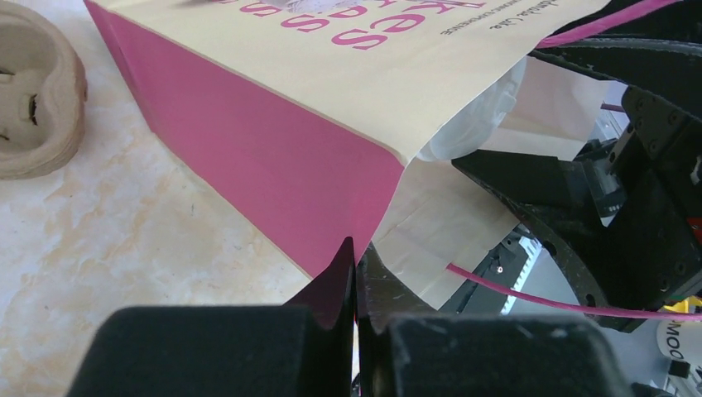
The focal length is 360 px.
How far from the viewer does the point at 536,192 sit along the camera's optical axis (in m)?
0.198

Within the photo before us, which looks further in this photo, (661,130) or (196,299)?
(196,299)

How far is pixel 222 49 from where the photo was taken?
15.3 cm

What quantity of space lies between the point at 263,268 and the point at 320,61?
0.244m

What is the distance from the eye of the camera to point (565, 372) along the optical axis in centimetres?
3.0

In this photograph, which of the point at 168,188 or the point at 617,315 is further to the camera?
the point at 168,188

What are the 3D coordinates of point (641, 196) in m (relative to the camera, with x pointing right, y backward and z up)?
(0.127, -0.158, 0.001)

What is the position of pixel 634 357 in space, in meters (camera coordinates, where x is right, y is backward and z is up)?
(0.463, -0.590, -0.266)

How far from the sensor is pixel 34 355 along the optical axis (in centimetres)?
25.1

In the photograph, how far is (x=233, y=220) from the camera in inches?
12.94

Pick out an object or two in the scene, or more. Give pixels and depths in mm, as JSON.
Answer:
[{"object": "pink side panel", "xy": [266, 158], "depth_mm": 154}]

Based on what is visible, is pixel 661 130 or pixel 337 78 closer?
pixel 337 78

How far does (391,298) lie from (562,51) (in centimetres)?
12.2

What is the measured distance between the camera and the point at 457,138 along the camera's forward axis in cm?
21.0

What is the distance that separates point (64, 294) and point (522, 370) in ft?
1.096

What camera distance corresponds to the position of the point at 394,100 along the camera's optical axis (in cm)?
11.0

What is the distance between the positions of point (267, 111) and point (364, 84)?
0.126 feet

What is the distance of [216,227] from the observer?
1.053ft
